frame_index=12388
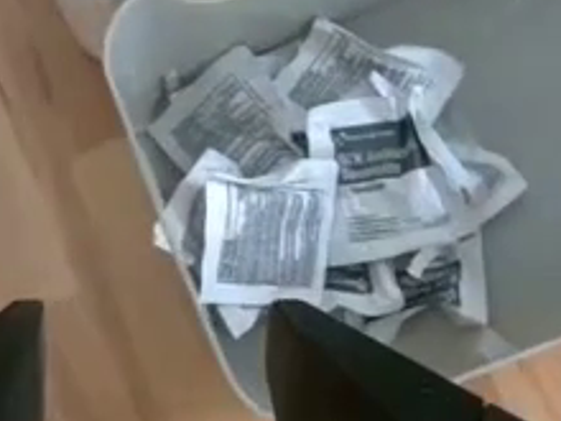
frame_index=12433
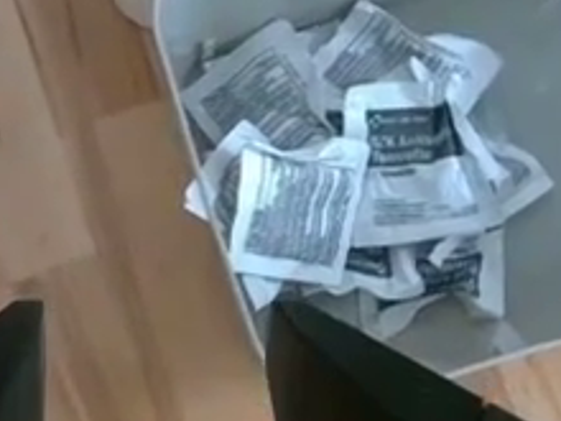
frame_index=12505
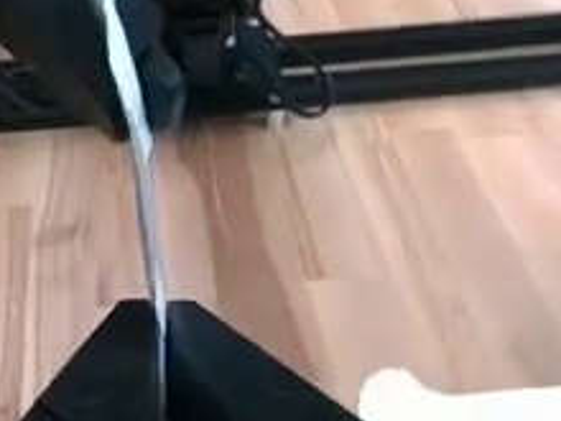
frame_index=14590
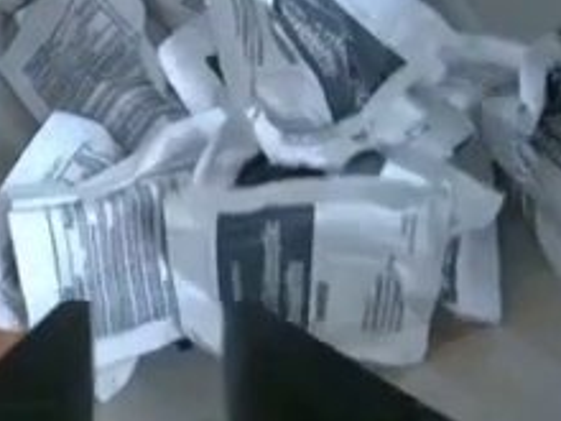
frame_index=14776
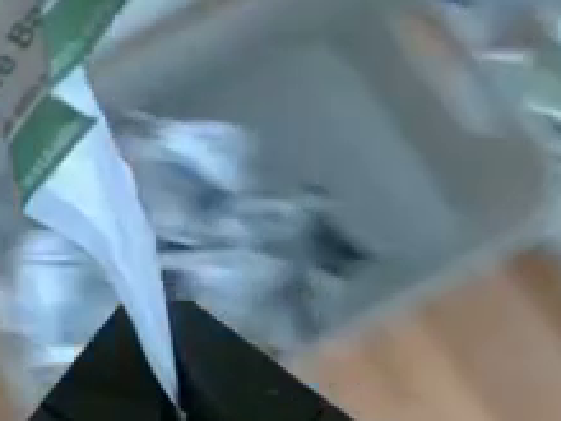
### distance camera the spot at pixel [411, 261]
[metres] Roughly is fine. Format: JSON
{"answer_m": 0.37}

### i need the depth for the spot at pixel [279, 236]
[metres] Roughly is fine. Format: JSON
{"answer_m": 0.33}

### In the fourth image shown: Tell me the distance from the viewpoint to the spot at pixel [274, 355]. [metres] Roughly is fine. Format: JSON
{"answer_m": 0.09}

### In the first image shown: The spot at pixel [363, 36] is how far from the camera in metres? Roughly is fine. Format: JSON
{"answer_m": 0.33}

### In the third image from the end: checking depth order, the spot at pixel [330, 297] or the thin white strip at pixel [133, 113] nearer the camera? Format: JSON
{"answer": "thin white strip at pixel [133, 113]"}

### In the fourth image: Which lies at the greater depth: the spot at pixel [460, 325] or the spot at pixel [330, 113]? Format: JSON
{"answer": "spot at pixel [460, 325]"}

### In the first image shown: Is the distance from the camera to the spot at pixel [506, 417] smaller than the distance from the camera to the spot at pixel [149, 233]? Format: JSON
{"answer": true}

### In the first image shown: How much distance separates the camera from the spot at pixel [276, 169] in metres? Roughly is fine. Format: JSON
{"answer_m": 0.29}

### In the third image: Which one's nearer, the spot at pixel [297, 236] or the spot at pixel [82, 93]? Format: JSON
{"answer": "spot at pixel [82, 93]"}

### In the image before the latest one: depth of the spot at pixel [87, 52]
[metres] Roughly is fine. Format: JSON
{"answer_m": 0.20}

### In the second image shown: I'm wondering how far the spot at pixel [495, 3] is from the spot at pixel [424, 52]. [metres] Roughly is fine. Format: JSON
{"answer_m": 0.05}

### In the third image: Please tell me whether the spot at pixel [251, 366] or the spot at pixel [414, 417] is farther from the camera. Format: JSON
{"answer": "spot at pixel [414, 417]"}

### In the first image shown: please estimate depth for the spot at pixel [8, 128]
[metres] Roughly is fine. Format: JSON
{"answer_m": 0.31}

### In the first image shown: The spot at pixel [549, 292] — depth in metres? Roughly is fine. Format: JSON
{"answer_m": 0.32}

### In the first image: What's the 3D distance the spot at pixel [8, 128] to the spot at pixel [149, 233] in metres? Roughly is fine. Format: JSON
{"answer_m": 0.07}

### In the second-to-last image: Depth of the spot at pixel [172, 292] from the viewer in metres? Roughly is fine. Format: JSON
{"answer_m": 0.18}

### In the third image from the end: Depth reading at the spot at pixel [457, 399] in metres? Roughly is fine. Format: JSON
{"answer_m": 0.41}

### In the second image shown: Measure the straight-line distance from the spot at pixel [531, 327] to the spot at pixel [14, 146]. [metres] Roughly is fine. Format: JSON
{"answer_m": 0.19}

